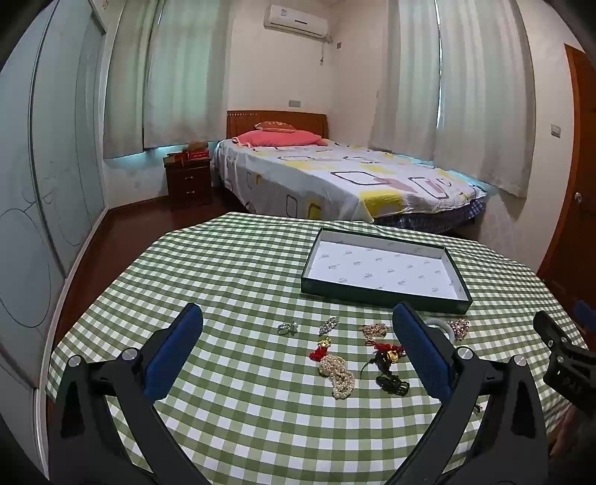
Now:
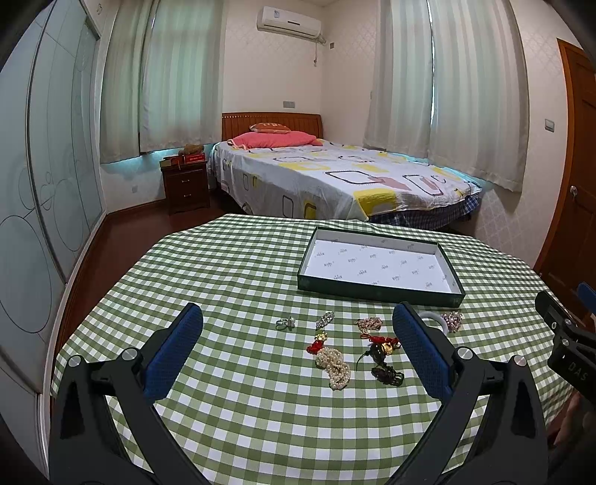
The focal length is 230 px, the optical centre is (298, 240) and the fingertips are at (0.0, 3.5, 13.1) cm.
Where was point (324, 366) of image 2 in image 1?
[327, 374]
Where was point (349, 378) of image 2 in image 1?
[353, 386]
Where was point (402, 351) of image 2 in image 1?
[407, 360]
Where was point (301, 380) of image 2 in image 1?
[302, 388]
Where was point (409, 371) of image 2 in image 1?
[415, 381]
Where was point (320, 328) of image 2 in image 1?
[324, 333]
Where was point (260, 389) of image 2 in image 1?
[259, 396]
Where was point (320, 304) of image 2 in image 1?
[324, 308]
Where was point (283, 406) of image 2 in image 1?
[283, 415]
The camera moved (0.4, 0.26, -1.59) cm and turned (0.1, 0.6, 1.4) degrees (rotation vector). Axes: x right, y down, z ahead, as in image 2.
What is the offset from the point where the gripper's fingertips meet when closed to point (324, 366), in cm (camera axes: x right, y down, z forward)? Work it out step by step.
In image 1: (327, 374)
Lens distortion: too large to triangulate
Depth: about 27.2 cm
Right of the camera: about 3.4 cm
Down from the camera: about 16.8 cm
From the fingertips = (right, down, depth) - fingertips = (3.4, 16.8, 27.2) - (0.0, 3.5, 13.1) = (3.4, 13.3, 14.1) cm
Would the fingertips close on that exact spot? no
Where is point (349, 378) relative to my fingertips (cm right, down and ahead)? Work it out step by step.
In image 1: (353, 386)
Lens distortion: too large to triangulate
Depth: about 25.4 cm
Right of the camera: about 6.7 cm
Down from the camera: about 17.8 cm
From the fingertips = (right, down, depth) - fingertips = (6.7, 17.8, 25.4) - (0.0, 3.5, 13.1) = (6.7, 14.3, 12.3) cm
Would the fingertips close on that exact spot? no
